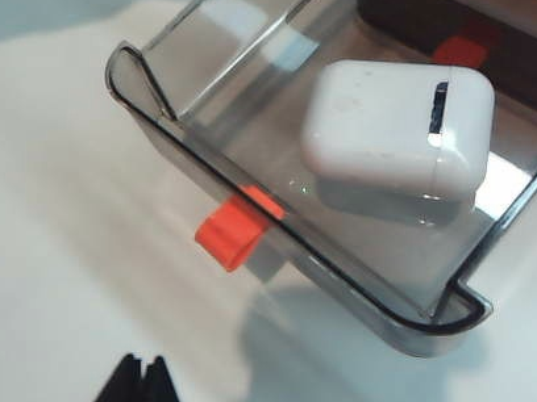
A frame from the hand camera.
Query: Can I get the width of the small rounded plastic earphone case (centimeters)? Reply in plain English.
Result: About 5.5 centimetres, judging by the image.
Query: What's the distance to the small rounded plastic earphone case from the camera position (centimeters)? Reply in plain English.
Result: About 17.8 centimetres from the camera.
